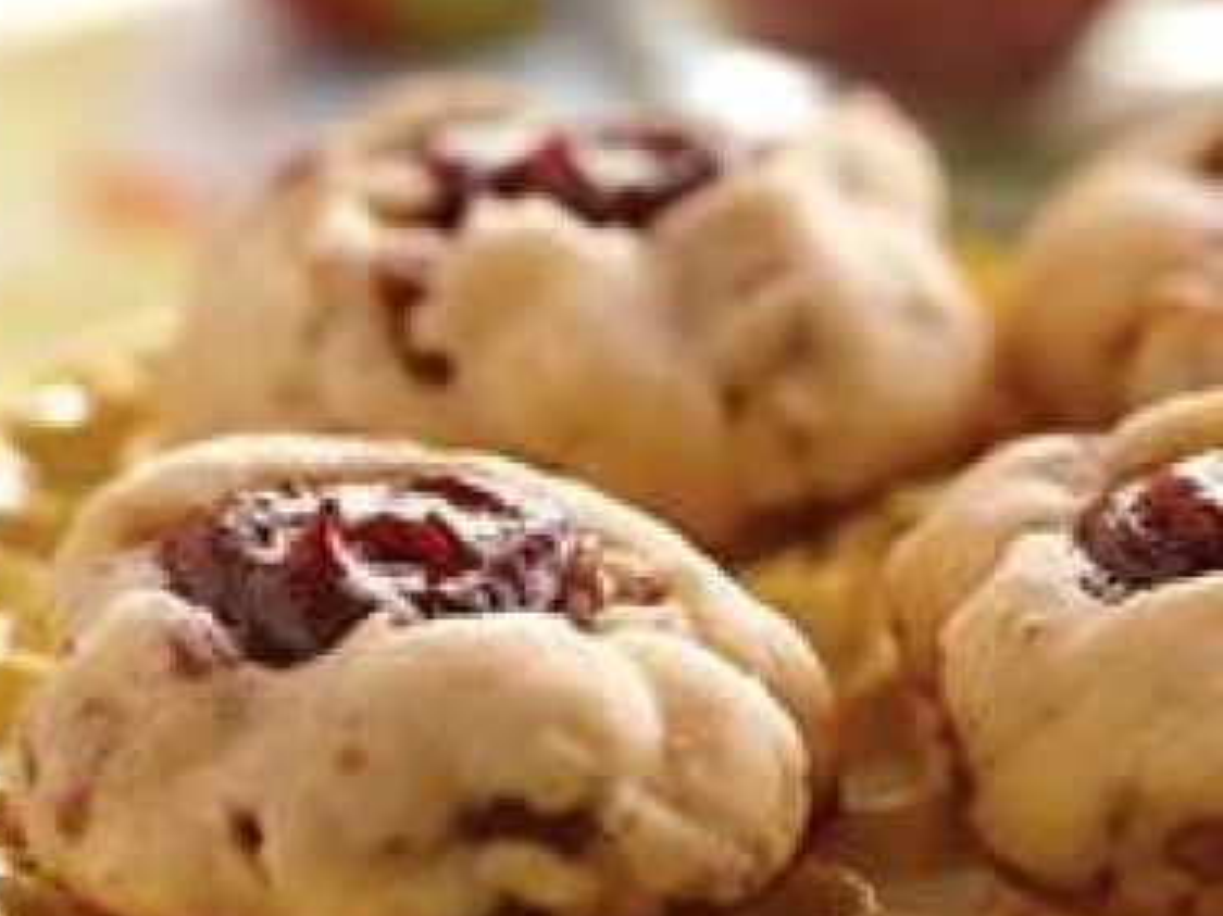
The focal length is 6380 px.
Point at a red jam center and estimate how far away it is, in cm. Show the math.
Pixel: (366, 559)
Edges: (167, 575), (575, 542)
Apparent size = sqrt((575 - 167)^2 + (575 - 542)^2) = 409 px
Actual size ≈ 2.3 cm
Distance from the camera = focal length * actual size / apparent size = 6380 * 2.3 / 409 = 35.9 cm
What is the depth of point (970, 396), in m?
0.417
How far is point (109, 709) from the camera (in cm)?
35.4
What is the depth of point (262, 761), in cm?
34.7
